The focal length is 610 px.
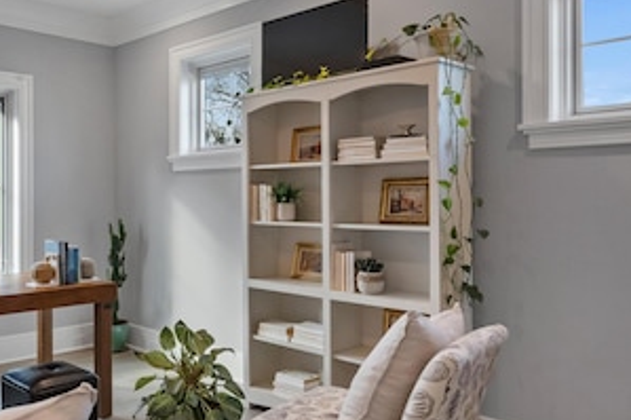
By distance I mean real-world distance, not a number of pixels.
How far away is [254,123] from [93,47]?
2.03 metres

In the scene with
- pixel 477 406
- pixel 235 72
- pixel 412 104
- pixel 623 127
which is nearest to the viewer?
pixel 477 406

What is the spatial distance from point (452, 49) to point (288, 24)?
1158mm

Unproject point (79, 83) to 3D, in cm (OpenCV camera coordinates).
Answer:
(-193, -104, 470)

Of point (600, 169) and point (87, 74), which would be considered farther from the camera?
point (87, 74)

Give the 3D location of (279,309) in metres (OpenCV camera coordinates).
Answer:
(-0.25, 0.61, 3.83)

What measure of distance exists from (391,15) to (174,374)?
2.39m

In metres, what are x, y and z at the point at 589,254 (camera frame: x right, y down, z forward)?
(1.12, 0.18, 2.91)

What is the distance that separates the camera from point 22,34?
4.32 m

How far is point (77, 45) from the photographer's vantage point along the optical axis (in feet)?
15.4

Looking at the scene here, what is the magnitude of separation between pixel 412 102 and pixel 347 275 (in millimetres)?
955

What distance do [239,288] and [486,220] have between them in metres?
1.71

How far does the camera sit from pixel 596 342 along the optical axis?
2.91m

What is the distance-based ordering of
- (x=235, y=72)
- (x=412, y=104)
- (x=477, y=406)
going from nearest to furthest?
(x=477, y=406) → (x=412, y=104) → (x=235, y=72)

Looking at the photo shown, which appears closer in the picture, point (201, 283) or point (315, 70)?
point (315, 70)

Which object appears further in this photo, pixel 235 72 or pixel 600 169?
pixel 235 72

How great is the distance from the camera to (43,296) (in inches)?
116

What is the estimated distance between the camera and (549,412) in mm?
3017

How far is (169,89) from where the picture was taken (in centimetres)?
453

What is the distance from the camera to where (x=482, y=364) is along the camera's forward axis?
2131 millimetres

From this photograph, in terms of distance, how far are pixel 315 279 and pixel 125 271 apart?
6.60 feet

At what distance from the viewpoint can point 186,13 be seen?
4370 mm

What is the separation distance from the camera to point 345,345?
3.41 metres
